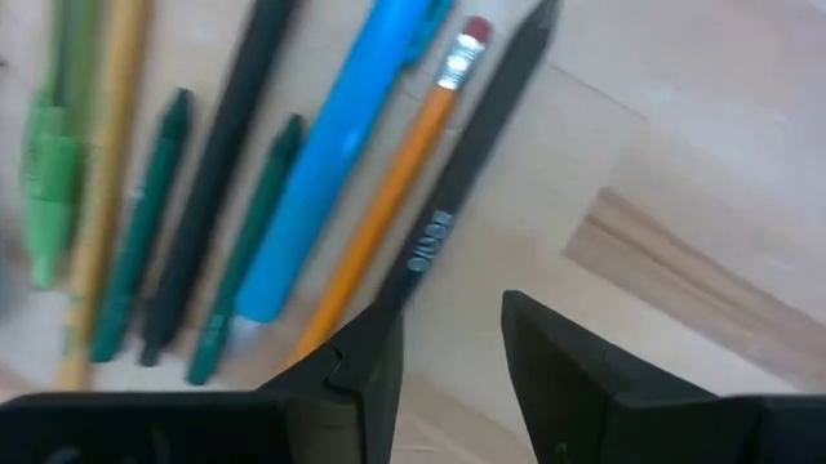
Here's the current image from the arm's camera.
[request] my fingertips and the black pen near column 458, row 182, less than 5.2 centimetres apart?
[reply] yep
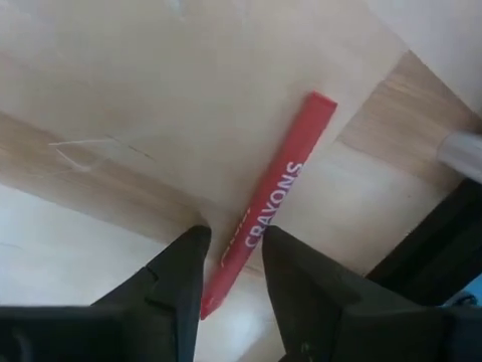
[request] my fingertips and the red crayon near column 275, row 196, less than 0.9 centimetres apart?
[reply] nope
